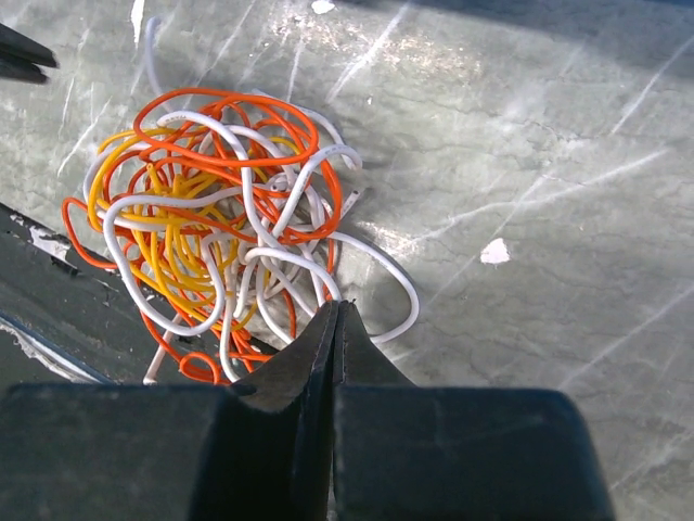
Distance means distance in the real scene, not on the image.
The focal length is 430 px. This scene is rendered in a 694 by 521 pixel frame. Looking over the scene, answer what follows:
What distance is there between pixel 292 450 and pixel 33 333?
259 mm

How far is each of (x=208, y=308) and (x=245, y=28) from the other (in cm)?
11.3

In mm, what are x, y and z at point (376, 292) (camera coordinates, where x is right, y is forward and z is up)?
(8, 162, -13)

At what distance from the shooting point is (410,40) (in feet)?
0.467

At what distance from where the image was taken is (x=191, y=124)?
0.515 ft

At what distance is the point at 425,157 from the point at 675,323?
0.093 m

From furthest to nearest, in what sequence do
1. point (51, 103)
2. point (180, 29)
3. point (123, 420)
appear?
point (51, 103) → point (180, 29) → point (123, 420)

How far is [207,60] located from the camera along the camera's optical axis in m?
0.172

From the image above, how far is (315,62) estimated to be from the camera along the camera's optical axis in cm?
15.6

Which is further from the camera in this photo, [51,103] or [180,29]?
[51,103]

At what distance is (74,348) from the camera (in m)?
0.230

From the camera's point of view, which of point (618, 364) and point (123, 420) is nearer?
point (123, 420)

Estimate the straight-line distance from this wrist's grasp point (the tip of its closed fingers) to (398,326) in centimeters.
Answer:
2.5

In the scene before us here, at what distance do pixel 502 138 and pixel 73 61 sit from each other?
0.651 ft

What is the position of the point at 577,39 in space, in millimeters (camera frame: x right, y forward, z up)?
(66, 125, 65)

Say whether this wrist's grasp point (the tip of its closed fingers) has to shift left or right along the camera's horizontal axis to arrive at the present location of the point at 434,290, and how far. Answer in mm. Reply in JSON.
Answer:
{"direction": "right", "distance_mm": 34}

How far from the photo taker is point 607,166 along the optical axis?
0.419 ft

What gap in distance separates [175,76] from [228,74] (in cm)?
2.7

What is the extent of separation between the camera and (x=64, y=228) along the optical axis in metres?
0.220

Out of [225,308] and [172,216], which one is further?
[225,308]

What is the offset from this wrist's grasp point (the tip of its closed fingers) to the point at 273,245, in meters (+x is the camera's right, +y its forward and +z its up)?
(-0.024, 0.001, 0.023)

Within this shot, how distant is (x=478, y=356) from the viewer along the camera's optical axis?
15.2 cm

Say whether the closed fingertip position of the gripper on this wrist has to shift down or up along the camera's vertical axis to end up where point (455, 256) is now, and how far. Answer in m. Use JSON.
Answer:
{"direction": "up", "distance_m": 0.019}

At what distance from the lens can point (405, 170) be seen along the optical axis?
15.0 cm

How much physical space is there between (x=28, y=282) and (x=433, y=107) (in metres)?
0.238

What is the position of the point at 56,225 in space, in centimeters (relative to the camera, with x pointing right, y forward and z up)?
(-15.7, 22.2, 1.7)

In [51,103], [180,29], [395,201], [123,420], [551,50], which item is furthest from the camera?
[51,103]
